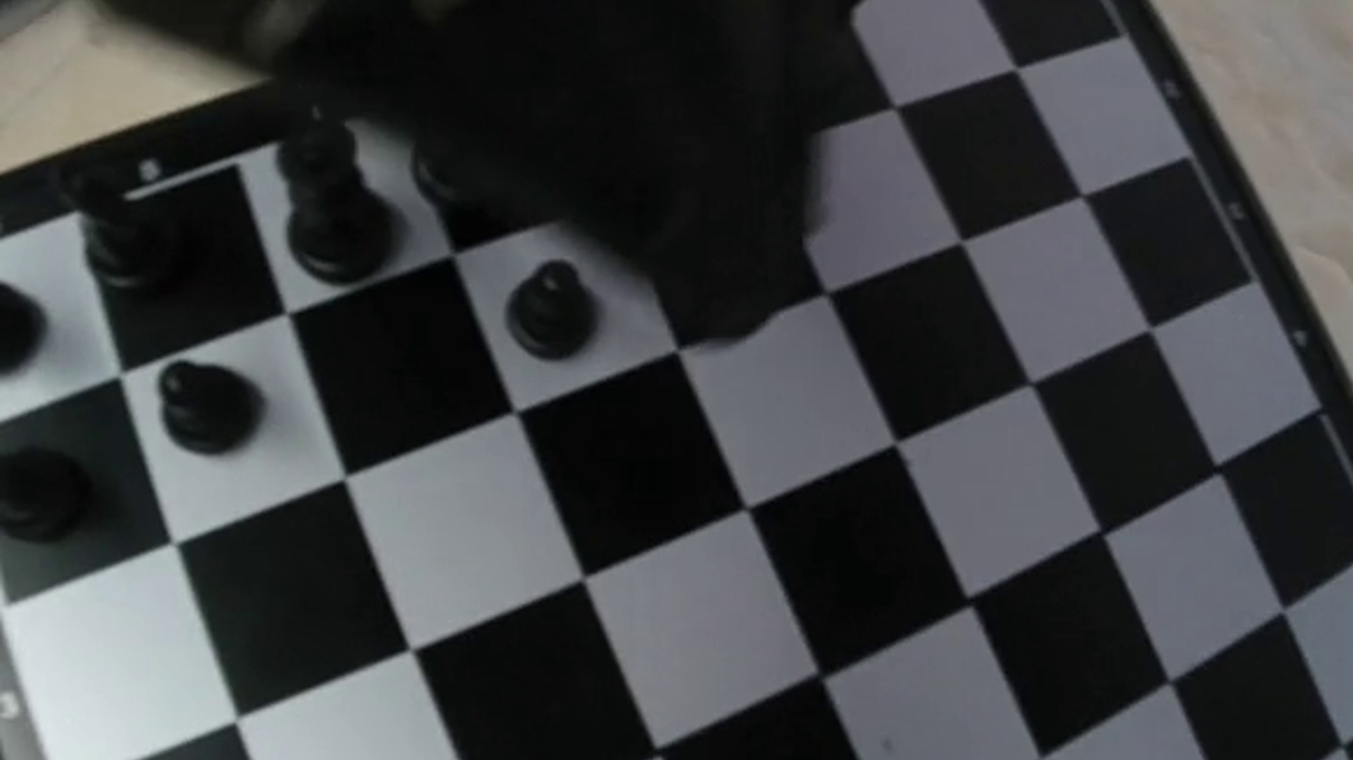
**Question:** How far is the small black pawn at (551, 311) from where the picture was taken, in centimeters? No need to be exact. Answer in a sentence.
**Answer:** The distance between the lens and the small black pawn at (551, 311) is 21 centimeters.

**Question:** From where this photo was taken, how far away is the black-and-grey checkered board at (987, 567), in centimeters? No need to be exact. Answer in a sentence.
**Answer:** Relative to the camera, the black-and-grey checkered board at (987, 567) sits at a depth of 22 centimeters.

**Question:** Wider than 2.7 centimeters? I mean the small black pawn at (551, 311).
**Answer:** Nope

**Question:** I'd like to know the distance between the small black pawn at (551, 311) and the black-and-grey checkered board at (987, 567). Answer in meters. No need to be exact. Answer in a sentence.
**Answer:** Between the small black pawn at (551, 311) and the black-and-grey checkered board at (987, 567), the distance is 0.09 meters.

